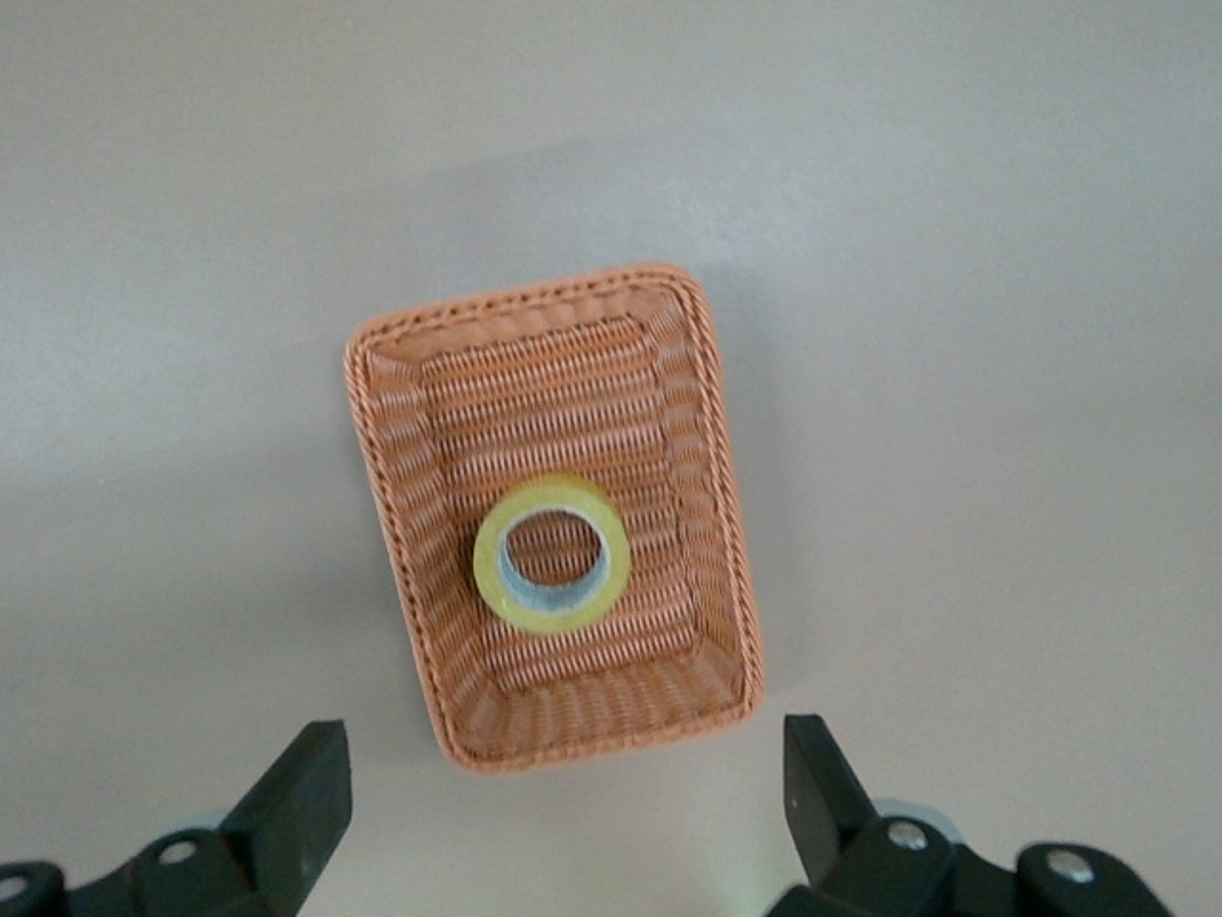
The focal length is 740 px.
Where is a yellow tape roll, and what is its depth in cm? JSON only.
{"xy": [531, 606], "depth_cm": 53.6}
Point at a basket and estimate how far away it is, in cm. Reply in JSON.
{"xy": [587, 377], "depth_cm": 54.8}
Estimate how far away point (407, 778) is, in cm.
61.2
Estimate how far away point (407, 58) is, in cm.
50.4
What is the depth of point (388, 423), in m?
0.507
